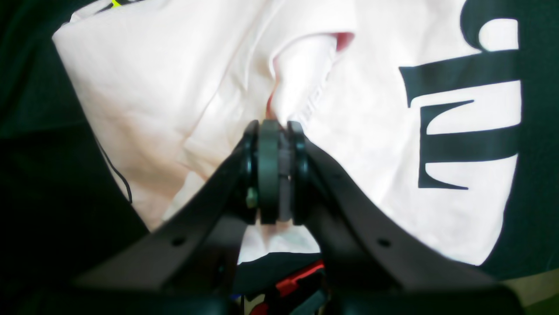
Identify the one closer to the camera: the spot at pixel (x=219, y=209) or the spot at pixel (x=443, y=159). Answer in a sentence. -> I'd say the spot at pixel (x=219, y=209).
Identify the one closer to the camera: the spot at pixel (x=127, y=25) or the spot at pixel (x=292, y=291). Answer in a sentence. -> I'd say the spot at pixel (x=127, y=25).
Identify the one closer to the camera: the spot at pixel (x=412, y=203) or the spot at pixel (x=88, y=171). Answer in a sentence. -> I'd say the spot at pixel (x=412, y=203).
